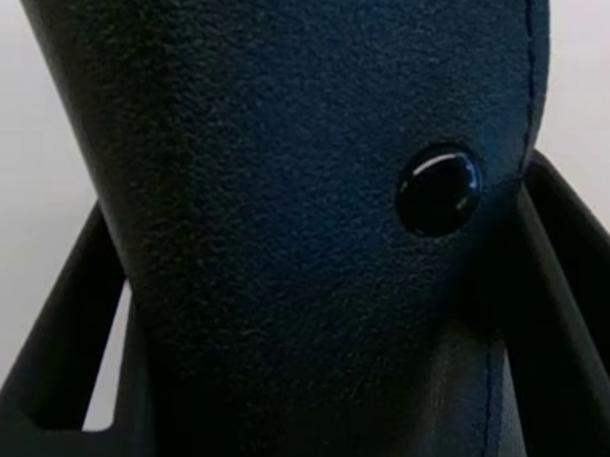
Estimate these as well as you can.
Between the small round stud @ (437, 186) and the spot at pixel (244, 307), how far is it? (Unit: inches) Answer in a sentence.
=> The 3D distance between the spot at pixel (244, 307) and the small round stud @ (437, 186) comes to 1.1 inches.
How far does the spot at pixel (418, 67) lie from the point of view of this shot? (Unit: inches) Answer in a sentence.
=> Seen from the camera, the spot at pixel (418, 67) lies at a depth of 3.7 inches.
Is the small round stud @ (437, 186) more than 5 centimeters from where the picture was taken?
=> yes
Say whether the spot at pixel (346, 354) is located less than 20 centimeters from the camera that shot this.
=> yes
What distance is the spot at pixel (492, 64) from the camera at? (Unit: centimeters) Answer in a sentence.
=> The distance between the lens and the spot at pixel (492, 64) is 9.9 centimeters.
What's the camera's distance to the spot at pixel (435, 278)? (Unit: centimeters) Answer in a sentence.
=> Relative to the camera, the spot at pixel (435, 278) sits at a depth of 10.9 centimeters.
